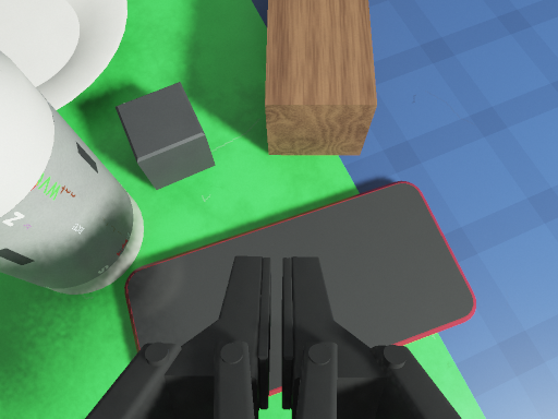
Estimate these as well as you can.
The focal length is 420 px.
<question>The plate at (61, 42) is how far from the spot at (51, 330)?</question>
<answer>0.160 m</answer>
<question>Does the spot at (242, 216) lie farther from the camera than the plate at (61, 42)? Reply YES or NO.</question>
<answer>NO</answer>
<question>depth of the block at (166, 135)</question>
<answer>0.184 m</answer>
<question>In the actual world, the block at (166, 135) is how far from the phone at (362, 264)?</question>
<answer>0.104 m</answer>
